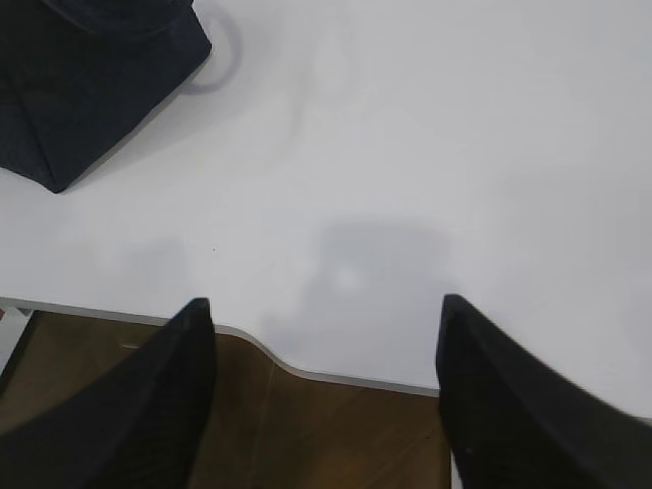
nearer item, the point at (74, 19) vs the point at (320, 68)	point at (74, 19)
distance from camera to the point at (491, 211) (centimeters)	42
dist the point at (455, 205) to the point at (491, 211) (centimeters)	3
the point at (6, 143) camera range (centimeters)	40
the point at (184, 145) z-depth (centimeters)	46
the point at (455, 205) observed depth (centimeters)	43
